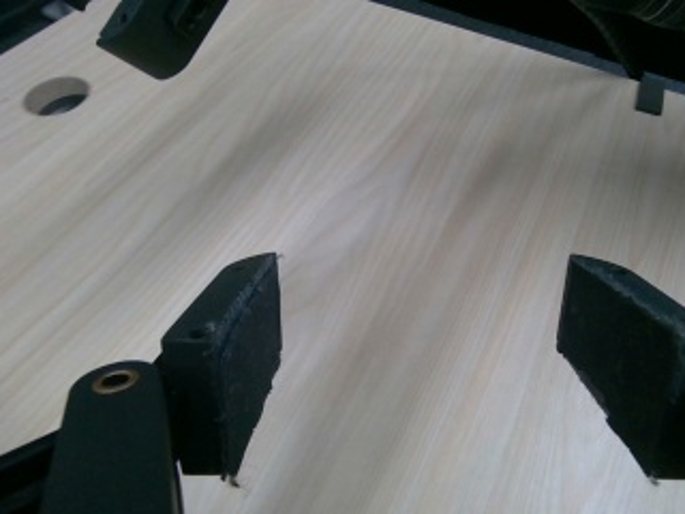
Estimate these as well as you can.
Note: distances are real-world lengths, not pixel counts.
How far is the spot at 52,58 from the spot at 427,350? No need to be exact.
41 centimeters
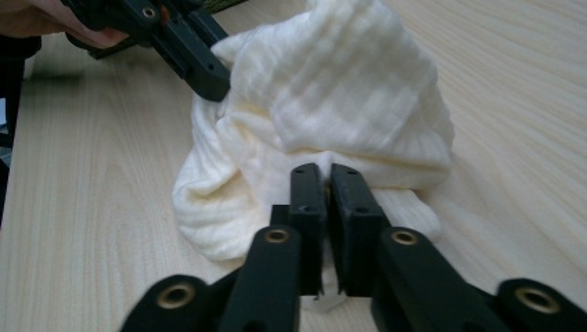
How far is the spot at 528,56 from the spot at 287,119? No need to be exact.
19 centimeters
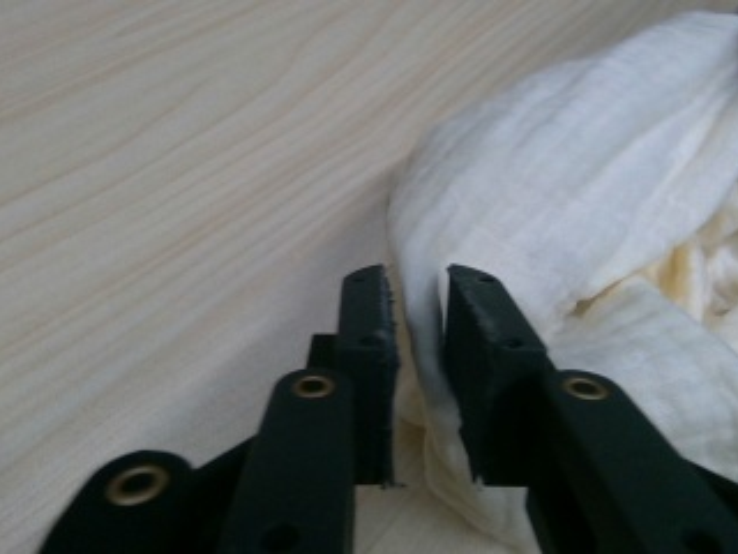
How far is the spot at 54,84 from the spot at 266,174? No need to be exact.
10 centimeters
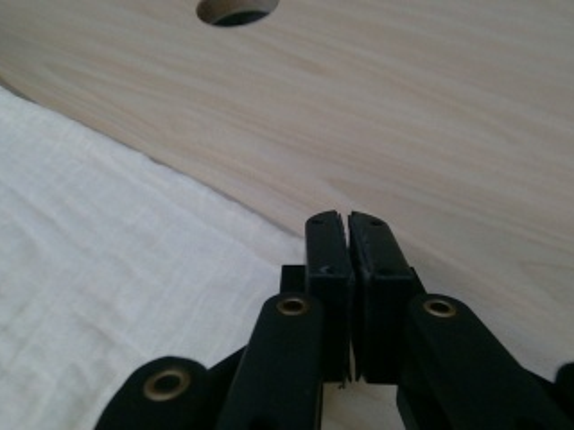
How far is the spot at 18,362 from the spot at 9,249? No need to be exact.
5 centimeters
